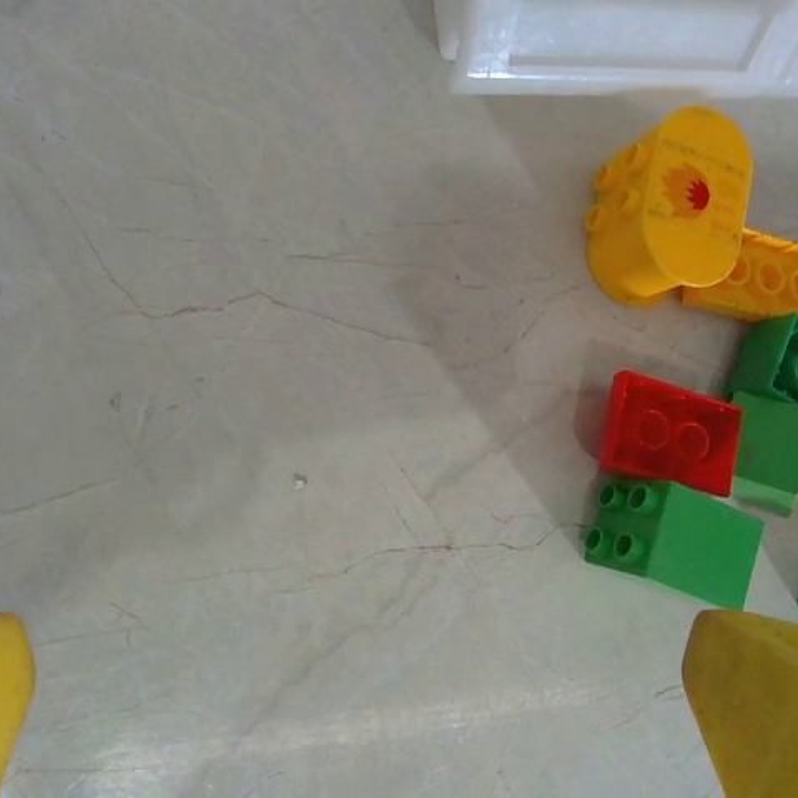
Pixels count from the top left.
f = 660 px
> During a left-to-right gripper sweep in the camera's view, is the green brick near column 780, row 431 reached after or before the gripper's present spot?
After.
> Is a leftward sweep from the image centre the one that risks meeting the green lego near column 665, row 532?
No.
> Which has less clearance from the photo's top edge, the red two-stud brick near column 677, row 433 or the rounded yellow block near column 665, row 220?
The rounded yellow block.
